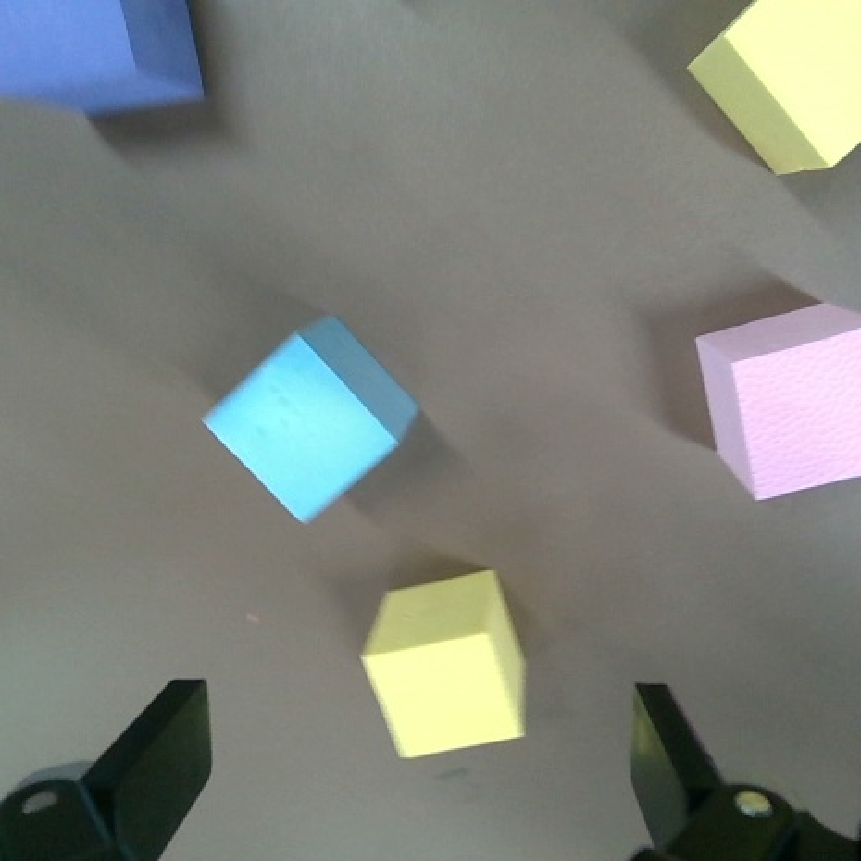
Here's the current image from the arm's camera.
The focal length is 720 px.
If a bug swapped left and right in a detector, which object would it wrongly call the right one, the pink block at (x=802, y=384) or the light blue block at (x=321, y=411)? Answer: the light blue block
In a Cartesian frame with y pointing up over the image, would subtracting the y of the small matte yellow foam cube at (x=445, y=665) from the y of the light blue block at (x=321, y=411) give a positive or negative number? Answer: positive
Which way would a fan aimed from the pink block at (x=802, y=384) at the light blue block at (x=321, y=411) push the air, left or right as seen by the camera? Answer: left
